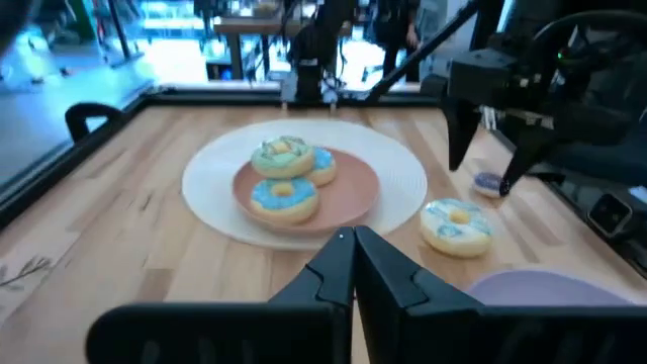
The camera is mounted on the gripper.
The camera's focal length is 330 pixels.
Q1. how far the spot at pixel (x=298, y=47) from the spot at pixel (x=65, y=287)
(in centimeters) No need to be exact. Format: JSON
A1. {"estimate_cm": 59}

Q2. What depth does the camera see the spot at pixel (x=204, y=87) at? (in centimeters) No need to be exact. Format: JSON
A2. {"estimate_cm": 81}

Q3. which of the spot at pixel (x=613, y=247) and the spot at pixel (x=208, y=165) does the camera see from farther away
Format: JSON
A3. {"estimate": "spot at pixel (x=208, y=165)"}

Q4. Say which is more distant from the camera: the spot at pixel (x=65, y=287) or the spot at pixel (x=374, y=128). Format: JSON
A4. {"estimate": "spot at pixel (x=374, y=128)"}

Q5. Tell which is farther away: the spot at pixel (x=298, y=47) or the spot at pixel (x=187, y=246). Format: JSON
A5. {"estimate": "spot at pixel (x=298, y=47)"}

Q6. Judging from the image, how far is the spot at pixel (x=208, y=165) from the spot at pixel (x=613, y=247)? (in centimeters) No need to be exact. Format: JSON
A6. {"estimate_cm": 55}

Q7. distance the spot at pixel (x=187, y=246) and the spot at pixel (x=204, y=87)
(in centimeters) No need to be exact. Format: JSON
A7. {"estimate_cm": 56}

